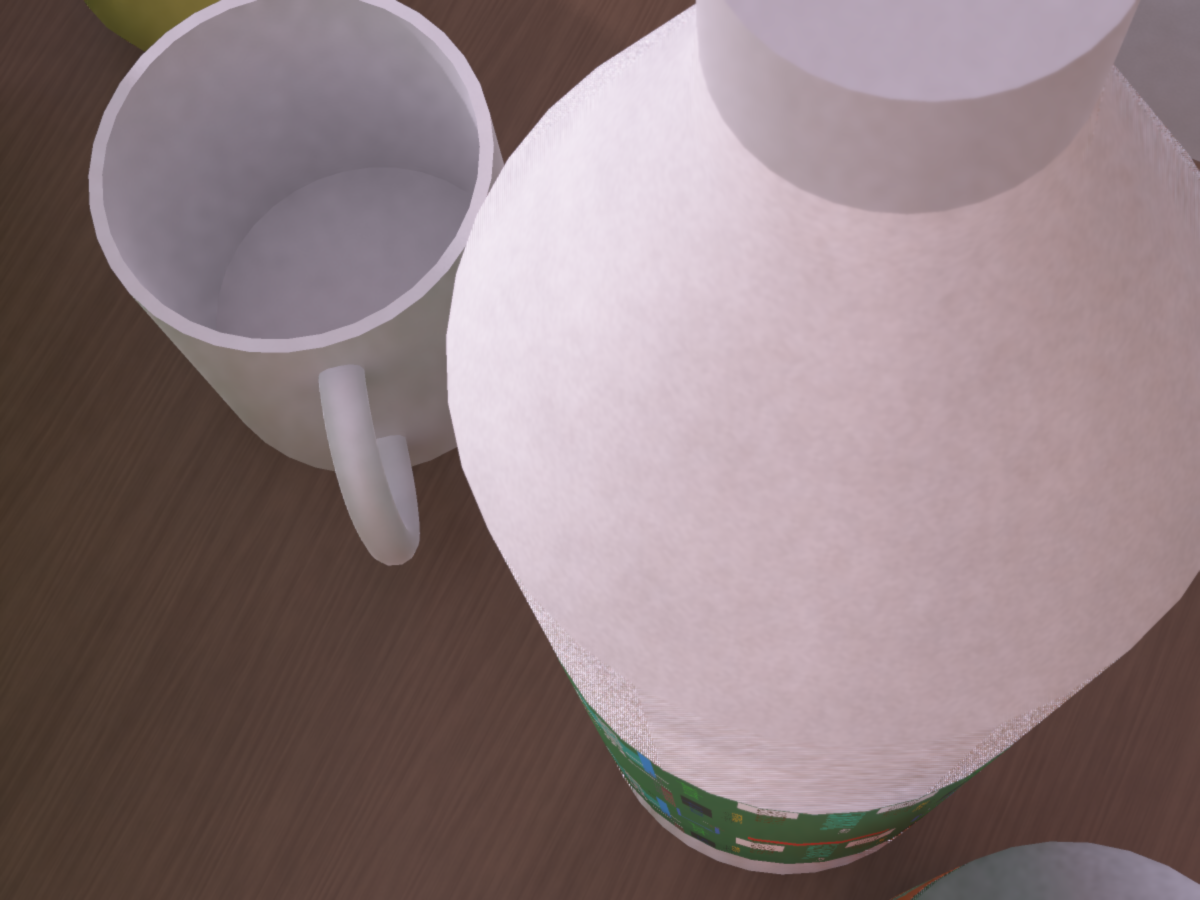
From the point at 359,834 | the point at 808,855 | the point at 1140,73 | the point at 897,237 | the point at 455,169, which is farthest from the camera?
the point at 1140,73

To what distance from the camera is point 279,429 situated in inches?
15.76

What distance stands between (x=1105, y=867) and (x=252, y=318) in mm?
270

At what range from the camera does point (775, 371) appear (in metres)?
0.135

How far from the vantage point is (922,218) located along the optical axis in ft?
0.385

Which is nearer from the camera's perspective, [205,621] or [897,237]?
[897,237]

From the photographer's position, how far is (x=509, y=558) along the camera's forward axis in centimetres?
17.6

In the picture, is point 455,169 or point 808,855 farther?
point 455,169

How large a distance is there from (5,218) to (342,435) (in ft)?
0.543

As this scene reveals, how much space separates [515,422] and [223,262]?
29.1cm

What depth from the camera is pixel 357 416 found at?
349mm

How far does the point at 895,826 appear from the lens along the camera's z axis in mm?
298

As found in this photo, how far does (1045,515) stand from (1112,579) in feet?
0.053

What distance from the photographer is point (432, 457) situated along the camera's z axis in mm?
425

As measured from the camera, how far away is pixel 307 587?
16.47 inches

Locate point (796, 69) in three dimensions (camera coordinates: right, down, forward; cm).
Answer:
(1.2, -2.4, 10.4)

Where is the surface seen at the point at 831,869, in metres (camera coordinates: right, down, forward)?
(0.054, 0.098, 0.388)
